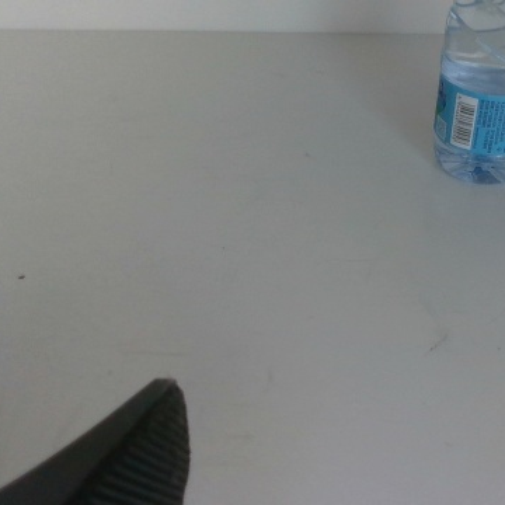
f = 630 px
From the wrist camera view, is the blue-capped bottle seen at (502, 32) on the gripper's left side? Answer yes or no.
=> No
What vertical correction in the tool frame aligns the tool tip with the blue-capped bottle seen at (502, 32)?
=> 6.2 centimeters up
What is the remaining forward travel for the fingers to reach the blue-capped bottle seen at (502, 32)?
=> 25.9 centimeters
